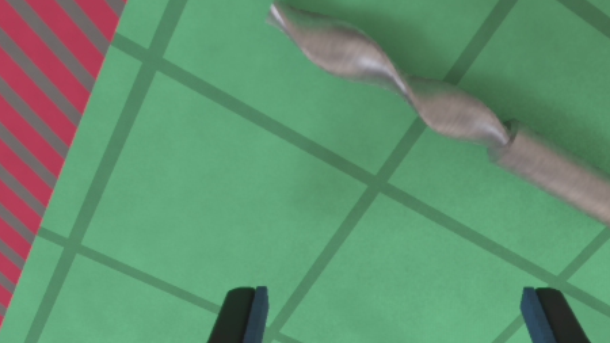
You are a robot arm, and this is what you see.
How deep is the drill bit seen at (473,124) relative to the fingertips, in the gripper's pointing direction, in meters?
0.015 meters more.
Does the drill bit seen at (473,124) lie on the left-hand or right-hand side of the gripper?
Easy: right.
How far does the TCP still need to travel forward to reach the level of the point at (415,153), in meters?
I'd say 0.023 meters.
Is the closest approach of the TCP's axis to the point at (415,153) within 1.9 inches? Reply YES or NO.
YES
